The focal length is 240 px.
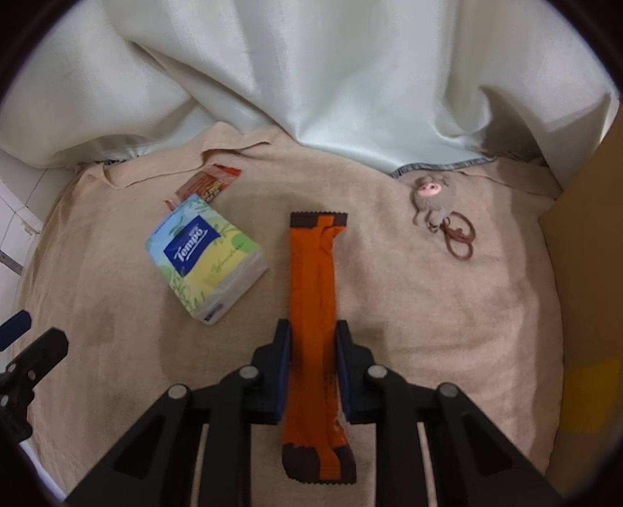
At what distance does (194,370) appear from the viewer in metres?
0.12

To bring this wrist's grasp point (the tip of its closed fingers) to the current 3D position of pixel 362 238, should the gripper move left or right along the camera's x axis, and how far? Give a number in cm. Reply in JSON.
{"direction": "right", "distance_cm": 3.3}

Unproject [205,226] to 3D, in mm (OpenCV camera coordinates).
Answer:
(-60, -22, 129)

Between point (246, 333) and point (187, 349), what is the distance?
0.04 m

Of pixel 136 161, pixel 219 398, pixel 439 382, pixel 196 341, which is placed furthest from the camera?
pixel 136 161

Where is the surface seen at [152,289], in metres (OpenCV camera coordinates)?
(-0.112, 0.018, 0.145)

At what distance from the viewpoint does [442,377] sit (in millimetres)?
107

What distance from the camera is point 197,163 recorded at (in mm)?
195

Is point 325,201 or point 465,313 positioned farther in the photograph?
point 325,201

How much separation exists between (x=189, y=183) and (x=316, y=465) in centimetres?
21.2

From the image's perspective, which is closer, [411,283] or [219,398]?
[219,398]

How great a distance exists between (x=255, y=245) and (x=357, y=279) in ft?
0.20

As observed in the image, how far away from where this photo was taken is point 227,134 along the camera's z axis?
0.577ft

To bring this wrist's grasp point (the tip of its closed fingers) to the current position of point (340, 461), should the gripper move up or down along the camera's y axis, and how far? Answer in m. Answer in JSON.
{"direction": "down", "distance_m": 0.057}

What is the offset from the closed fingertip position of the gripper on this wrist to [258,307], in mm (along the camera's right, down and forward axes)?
(-30, -12, 5)

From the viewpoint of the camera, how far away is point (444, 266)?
5.31 inches

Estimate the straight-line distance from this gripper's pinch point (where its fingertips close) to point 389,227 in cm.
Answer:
8.2

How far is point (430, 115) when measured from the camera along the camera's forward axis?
171 millimetres

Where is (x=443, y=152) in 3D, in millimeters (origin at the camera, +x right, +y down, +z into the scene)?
(123, -102, 176)

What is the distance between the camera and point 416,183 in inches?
6.28

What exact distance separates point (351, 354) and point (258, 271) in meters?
0.07

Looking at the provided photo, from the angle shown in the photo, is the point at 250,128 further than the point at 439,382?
Yes

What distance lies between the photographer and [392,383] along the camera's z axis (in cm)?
7.2

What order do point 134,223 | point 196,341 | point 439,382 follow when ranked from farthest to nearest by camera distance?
point 134,223 → point 196,341 → point 439,382

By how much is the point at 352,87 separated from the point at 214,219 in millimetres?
150

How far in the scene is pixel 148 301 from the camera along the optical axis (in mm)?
141

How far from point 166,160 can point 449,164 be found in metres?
0.28
